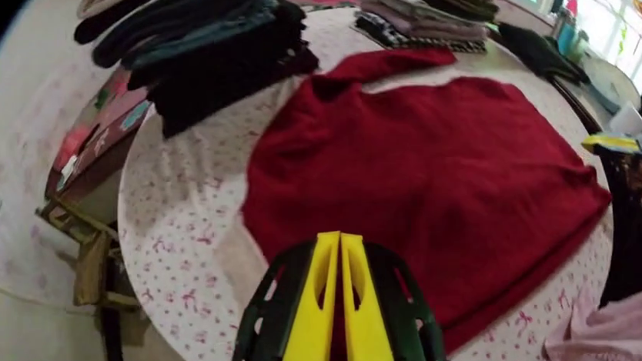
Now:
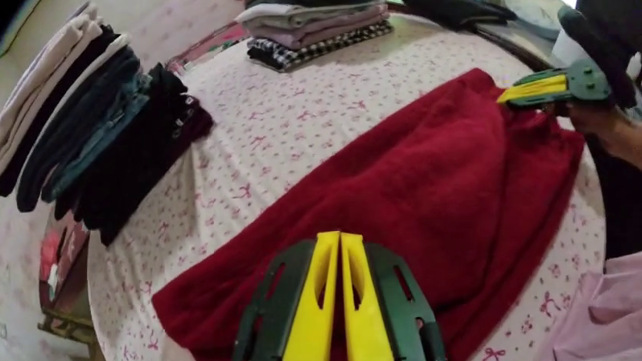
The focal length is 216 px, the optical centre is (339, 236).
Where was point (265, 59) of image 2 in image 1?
[373, 33]
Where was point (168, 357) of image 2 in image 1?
[223, 252]
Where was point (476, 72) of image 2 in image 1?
[543, 116]
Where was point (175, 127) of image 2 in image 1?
[284, 54]
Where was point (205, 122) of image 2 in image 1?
[311, 62]
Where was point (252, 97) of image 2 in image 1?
hidden
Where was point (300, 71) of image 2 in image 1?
hidden
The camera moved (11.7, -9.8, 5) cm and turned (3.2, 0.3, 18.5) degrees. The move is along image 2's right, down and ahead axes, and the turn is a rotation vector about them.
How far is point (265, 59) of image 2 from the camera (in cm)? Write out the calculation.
Same point in image 1: (373, 33)
Lens distortion: too large to triangulate
Depth ~ 50.1 cm
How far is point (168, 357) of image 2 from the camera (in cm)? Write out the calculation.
Same point in image 1: (223, 252)
Lens distortion: too large to triangulate
Depth ~ 24.4 cm
